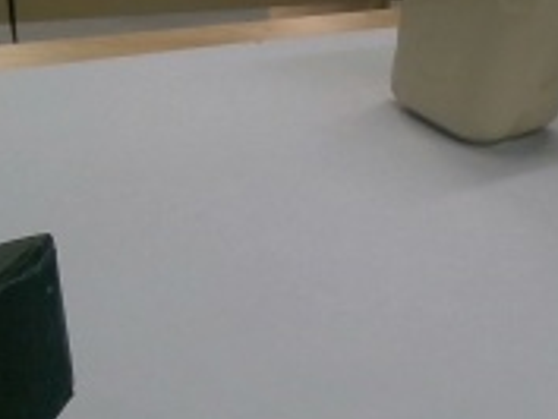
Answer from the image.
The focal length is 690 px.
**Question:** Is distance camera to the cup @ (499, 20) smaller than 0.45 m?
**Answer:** yep

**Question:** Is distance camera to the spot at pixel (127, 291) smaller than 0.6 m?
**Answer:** yep

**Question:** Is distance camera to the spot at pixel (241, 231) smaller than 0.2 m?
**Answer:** nope

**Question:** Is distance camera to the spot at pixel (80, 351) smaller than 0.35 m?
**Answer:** yep

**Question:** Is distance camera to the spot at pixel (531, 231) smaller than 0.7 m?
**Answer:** yep

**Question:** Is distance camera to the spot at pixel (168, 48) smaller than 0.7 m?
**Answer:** yep

